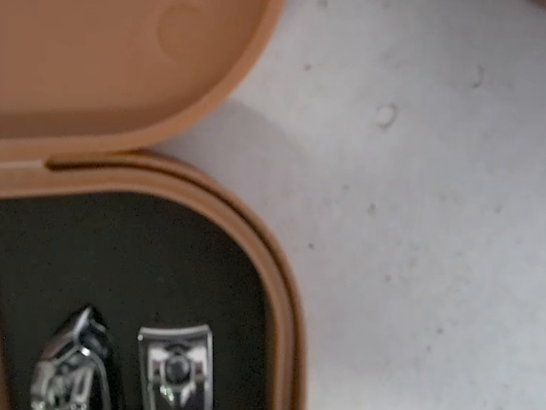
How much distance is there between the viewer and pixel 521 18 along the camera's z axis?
9.9 centimetres

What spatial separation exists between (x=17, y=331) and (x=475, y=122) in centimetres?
8.9

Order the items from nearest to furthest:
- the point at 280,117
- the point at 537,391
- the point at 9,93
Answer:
the point at 9,93 → the point at 280,117 → the point at 537,391

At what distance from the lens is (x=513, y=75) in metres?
0.101

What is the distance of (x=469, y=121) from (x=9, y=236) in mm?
84

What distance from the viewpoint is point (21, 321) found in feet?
0.244

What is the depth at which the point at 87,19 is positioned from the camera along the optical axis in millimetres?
71

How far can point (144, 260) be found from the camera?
0.255 ft

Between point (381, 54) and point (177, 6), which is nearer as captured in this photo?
point (177, 6)

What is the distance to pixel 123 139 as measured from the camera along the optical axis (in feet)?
0.230

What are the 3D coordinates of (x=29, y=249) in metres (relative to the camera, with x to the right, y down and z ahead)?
(-0.039, 0.006, 0.073)

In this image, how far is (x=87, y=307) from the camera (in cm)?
7.7

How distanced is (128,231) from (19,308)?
22 millimetres

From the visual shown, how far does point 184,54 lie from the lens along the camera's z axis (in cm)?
7.4

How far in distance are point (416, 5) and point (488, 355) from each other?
6.8 cm

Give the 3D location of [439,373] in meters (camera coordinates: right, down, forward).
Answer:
(0.034, 0.033, 0.111)

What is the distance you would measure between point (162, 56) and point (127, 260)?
3.0 centimetres

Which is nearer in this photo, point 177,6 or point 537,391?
point 177,6

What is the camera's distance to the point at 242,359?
0.084 meters

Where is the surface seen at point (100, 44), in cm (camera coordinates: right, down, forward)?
(-2.6, -2.2, 7.2)

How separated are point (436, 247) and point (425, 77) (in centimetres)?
3.0

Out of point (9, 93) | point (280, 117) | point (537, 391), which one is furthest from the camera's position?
point (537, 391)

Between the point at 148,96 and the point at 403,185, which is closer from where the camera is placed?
the point at 148,96
